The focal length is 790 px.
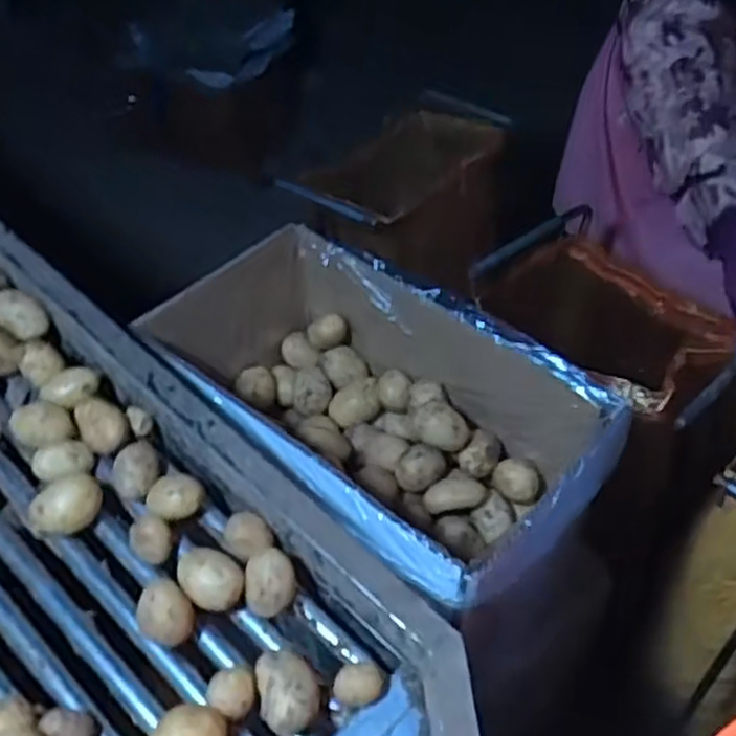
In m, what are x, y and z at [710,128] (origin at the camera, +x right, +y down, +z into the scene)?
(0.331, -0.232, 0.745)

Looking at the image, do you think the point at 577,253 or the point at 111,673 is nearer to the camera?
the point at 111,673

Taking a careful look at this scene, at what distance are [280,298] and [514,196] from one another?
0.552 metres

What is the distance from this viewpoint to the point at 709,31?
80.2 cm

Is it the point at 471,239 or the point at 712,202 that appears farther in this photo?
the point at 471,239

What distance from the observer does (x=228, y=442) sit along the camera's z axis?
0.632 m

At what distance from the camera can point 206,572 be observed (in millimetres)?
574

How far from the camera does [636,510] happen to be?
0.995 meters

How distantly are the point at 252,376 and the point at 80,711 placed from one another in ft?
1.411

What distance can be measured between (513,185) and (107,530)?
0.881 meters

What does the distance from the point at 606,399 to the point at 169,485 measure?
388mm

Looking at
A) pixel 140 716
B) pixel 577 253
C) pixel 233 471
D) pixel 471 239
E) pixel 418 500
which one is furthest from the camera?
pixel 471 239

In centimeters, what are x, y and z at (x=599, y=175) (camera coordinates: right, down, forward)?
(35.9, -29.9, 120.4)

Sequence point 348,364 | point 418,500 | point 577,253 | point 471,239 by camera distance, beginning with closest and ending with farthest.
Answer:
point 418,500 < point 348,364 < point 577,253 < point 471,239

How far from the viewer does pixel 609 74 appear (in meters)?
1.093

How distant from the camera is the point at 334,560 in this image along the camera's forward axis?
576 mm

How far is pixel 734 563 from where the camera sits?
2.731 ft

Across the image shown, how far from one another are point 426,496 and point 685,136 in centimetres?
43.8

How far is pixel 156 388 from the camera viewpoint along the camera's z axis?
669 millimetres

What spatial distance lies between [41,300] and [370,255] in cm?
32.1

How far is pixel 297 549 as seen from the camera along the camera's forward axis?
0.602 m

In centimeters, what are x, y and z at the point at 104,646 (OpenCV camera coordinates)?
(-19.4, 20.5, 58.8)

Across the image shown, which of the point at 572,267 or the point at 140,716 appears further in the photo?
the point at 572,267
